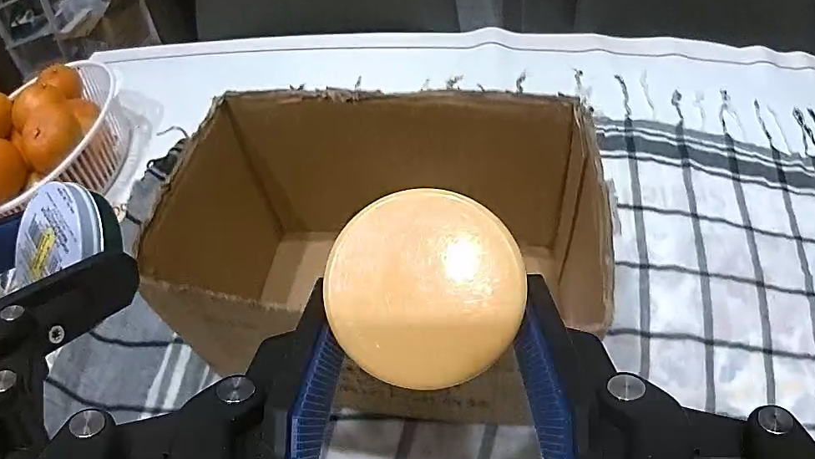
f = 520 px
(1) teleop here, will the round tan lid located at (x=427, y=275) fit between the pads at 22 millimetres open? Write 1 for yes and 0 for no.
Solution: 0
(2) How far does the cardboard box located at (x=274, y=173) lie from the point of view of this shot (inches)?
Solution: 14.4 inches
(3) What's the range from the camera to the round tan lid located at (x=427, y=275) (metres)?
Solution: 0.101 metres
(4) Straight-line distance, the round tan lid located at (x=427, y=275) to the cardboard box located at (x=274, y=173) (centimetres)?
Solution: 28.7 centimetres
